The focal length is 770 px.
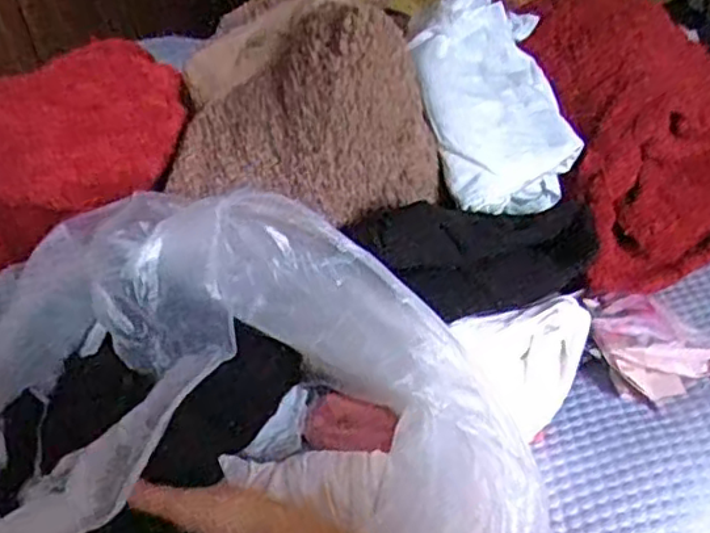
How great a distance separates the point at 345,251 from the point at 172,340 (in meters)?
0.15

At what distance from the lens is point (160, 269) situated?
56.9 cm

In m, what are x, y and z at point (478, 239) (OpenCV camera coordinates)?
(0.117, -0.025, 0.723)

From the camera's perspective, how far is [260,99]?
2.421ft

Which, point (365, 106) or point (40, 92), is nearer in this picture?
point (365, 106)

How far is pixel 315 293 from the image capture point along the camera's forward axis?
0.59 meters

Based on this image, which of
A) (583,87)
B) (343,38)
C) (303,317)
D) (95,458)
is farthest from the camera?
(583,87)

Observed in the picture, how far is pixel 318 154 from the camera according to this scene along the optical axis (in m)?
0.68

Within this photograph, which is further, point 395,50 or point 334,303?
point 395,50

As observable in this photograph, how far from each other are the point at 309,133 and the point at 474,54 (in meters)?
0.23

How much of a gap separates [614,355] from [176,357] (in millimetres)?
389

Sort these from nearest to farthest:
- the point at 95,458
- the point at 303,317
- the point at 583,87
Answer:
the point at 95,458 < the point at 303,317 < the point at 583,87

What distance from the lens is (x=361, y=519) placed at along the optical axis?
0.61 meters

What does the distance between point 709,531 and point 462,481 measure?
26.8cm

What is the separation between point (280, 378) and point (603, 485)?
316 millimetres

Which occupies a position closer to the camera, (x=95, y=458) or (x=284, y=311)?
(x=95, y=458)

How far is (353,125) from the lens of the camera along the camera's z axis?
0.66m

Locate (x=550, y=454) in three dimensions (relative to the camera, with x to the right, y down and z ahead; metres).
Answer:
(0.180, 0.174, 0.694)

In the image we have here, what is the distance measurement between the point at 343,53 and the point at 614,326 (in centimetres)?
34.5

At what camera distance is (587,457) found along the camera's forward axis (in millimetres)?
682

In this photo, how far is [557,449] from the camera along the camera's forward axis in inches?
27.46

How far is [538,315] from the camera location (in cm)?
66.1

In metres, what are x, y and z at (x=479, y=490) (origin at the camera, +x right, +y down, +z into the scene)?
(0.086, 0.155, 0.523)
